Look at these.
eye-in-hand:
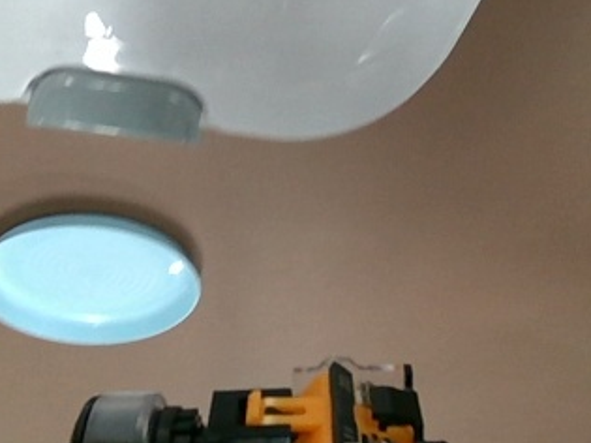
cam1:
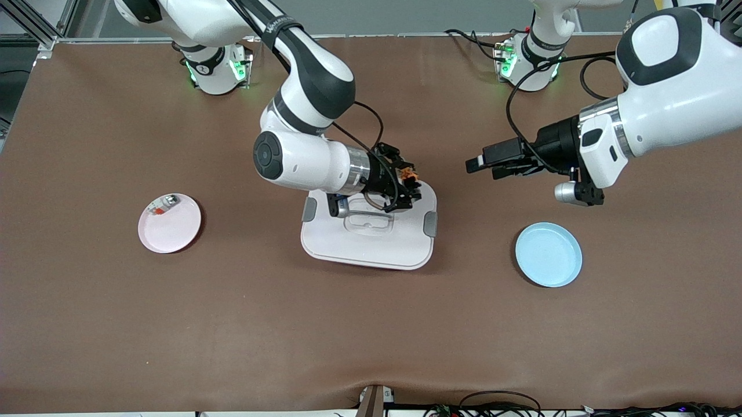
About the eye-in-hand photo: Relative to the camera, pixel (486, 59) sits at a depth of 47.4 centimetres.
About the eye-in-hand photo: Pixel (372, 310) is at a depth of 72.5 centimetres.
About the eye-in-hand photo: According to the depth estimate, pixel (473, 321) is 76.4 centimetres from the camera.
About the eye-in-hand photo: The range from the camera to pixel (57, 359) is 74.2 centimetres.
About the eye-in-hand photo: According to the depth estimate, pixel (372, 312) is 72.5 centimetres from the camera.
